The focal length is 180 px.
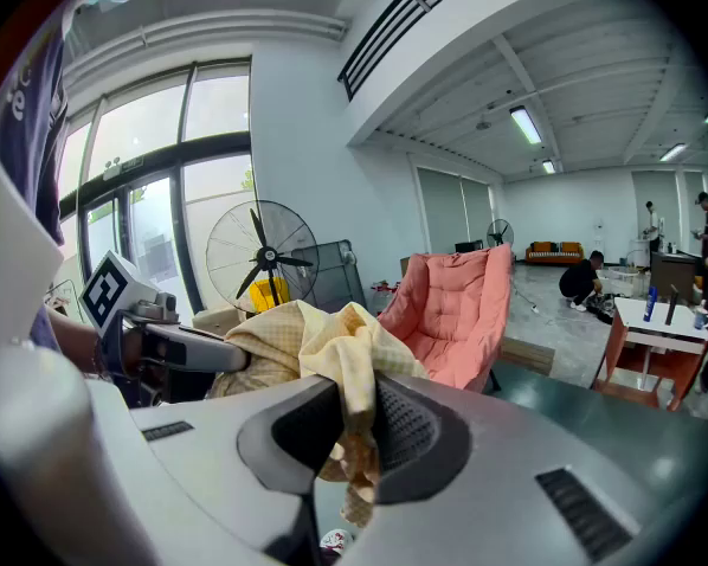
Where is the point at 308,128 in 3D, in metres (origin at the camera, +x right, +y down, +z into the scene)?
(-0.584, -1.938, 1.792)

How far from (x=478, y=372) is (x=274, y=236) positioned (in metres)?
1.902

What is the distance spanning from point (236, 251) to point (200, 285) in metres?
1.218

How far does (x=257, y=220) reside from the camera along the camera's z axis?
1.079m

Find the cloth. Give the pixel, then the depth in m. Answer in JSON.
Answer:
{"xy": [336, 373], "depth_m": 0.100}

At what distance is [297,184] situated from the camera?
1.838 meters

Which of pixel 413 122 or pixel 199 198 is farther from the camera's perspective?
pixel 413 122

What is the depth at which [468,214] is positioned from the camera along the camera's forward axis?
3675 mm

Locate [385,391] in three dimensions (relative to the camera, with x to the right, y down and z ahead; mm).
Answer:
(16, 58, 87)

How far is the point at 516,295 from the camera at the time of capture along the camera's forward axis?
2.586m

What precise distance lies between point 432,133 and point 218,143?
313.2cm

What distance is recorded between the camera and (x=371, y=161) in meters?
2.247

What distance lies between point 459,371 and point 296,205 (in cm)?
204.4

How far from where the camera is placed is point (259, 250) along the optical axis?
1.134 m

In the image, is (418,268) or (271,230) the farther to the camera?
(271,230)

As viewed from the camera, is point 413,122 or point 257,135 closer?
point 257,135

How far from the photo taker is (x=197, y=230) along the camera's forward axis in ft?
5.599

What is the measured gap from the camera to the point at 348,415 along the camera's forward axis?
0.092 meters
